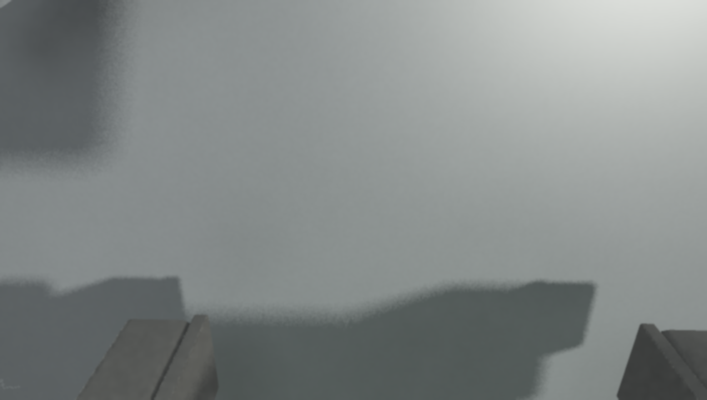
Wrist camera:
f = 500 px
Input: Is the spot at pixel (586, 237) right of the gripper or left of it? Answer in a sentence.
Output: Measured against the claw, the spot at pixel (586, 237) lies right.
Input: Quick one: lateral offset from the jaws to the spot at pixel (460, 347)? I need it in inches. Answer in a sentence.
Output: Laterally, the spot at pixel (460, 347) lies away from the gripper tips by 0.4 inches to the right.
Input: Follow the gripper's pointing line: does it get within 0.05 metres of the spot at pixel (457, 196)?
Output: yep
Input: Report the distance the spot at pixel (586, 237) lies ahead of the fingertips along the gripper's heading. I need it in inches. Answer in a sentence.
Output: In the pointing direction, the distance still to close between the jaws and the spot at pixel (586, 237) is 0.7 inches.
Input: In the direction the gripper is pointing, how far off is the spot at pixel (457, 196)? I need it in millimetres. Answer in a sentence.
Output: In the gripper's forward direction, the gap from the tips to the spot at pixel (457, 196) measures 16 millimetres.
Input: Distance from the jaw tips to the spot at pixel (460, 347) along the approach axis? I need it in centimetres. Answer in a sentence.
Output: For the fingertips to be even with the spot at pixel (460, 347), the arm must advance 1.6 centimetres.
